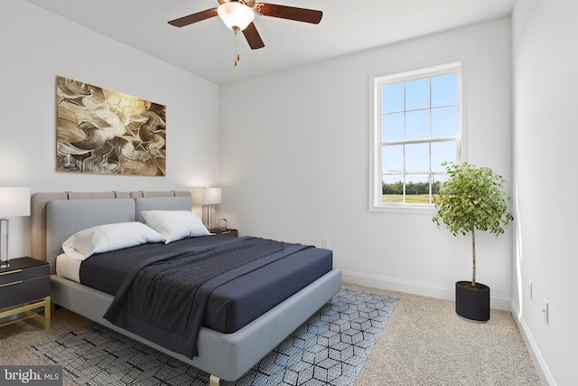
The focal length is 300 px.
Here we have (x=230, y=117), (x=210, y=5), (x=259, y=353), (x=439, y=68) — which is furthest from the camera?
(x=230, y=117)

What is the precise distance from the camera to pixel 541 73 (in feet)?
6.40

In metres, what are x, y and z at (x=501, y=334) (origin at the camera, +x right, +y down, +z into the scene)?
(1.77, 1.17, 2.46)

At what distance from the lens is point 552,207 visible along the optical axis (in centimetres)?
175

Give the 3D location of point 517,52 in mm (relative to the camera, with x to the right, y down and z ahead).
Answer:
(2035, -1249, 2639)

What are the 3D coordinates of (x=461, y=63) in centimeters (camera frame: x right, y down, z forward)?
(183, -136, 312)

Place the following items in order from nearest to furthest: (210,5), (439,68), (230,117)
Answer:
(210,5)
(439,68)
(230,117)

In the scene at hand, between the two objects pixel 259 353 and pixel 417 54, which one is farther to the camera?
pixel 417 54

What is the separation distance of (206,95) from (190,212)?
79.5 inches

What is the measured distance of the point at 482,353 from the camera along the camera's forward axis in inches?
85.6

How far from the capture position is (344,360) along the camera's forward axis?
209cm

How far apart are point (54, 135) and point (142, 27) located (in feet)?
4.69

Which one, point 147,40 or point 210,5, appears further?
point 147,40

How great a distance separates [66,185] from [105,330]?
155cm

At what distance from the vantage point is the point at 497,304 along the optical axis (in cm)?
297

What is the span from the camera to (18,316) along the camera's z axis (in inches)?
106

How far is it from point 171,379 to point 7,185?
2.27m

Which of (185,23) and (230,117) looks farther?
(230,117)

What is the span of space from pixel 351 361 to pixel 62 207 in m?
2.91

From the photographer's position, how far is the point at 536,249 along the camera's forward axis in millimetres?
2078

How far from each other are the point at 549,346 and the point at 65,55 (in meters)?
4.68

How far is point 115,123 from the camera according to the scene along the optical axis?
3475mm

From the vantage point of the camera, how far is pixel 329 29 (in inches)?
124
